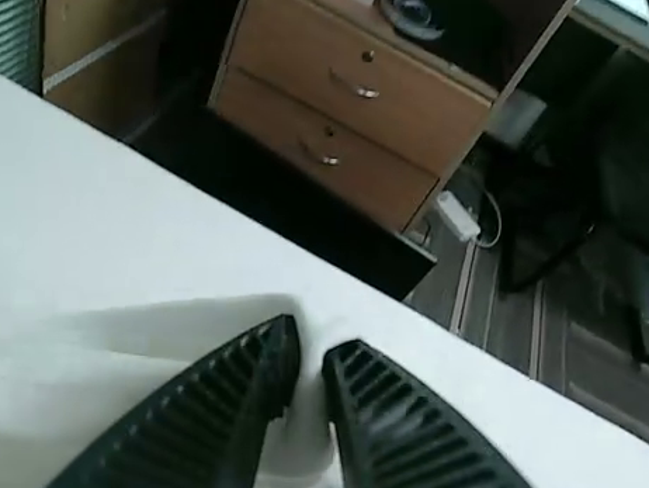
Q1. So how far away from us is the spot at (423, 16) in this picture (metres)?
A1. approx. 1.27 metres

Q2. Using depth, how far is the spot at (423, 16) from the spot at (138, 73) (metres)?
A2. approx. 0.76 metres

Q3. What's the distance to the spot at (512, 24) from the camera position (metres)?
A3. approx. 1.32 metres

Q4. Work out how far the spot at (524, 108) is from the camera's viewpoint. Measure in metres.
A4. approx. 2.16 metres

